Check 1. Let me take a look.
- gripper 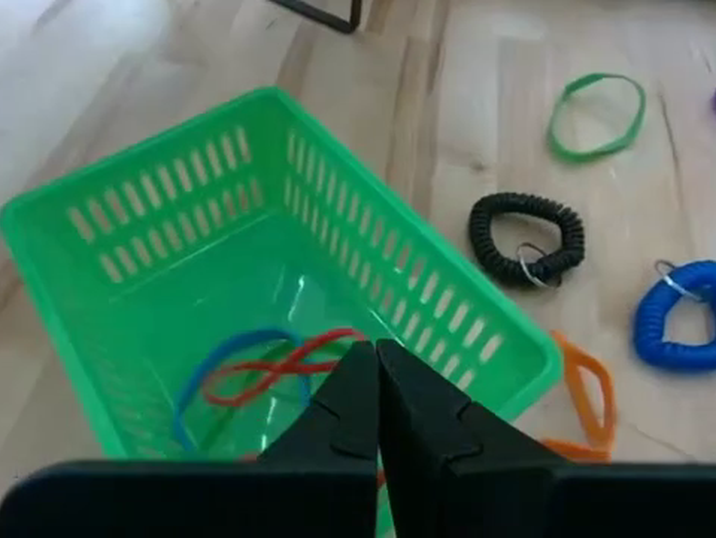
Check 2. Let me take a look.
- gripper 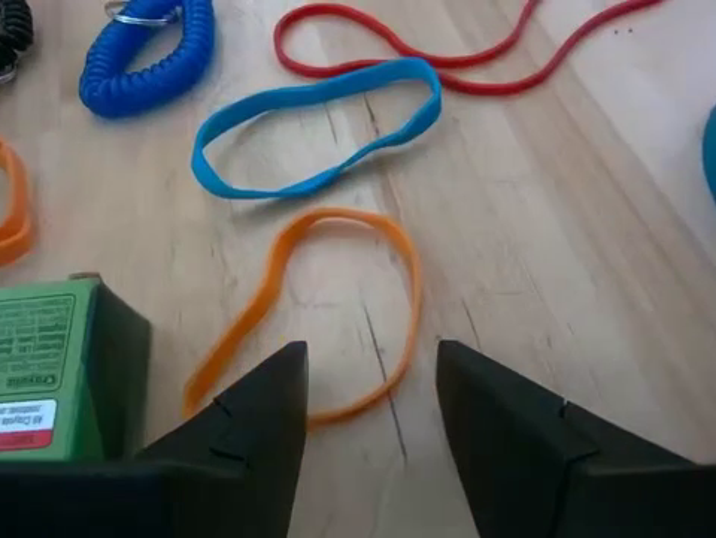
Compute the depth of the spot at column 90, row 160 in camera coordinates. 14.3 cm
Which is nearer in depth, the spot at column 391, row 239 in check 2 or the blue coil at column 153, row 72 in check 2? the spot at column 391, row 239 in check 2
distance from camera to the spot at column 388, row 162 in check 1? 25.5 cm
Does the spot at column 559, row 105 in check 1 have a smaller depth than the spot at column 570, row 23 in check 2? no
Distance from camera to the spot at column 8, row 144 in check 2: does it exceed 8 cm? yes
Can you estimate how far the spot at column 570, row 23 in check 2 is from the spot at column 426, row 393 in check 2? 12.7 cm
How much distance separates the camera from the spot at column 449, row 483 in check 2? 9.8 cm
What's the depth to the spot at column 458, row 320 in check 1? 16.0 cm
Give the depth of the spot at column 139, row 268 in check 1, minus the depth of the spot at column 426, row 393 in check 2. 8.8 cm
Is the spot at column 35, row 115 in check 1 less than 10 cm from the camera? no
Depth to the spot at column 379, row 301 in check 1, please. 19.4 cm
